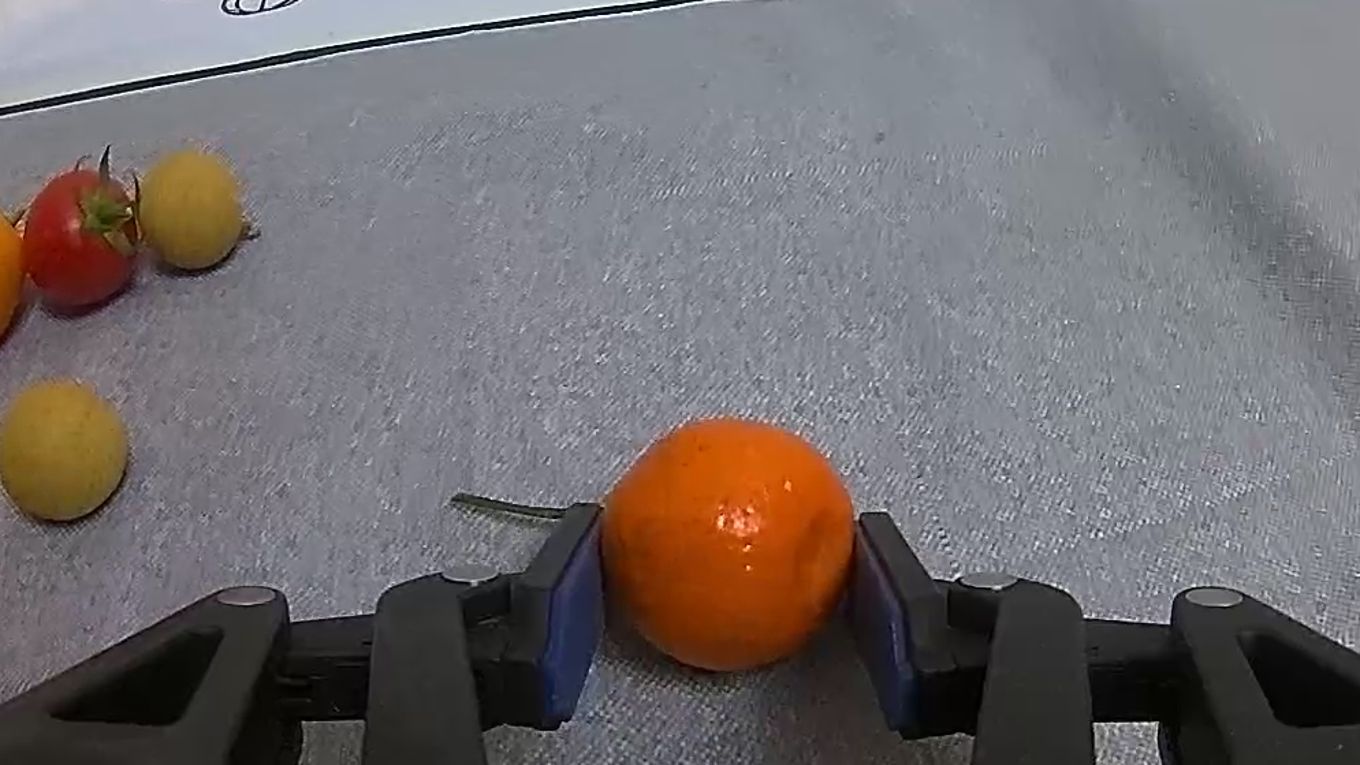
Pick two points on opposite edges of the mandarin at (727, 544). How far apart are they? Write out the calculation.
True size ~ 3.4 cm
Opposite edges: (727, 418), (727, 672)
Apparent size = 672 - 418 = 254 px
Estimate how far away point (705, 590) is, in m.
0.122
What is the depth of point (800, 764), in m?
0.134
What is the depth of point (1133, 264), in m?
0.216
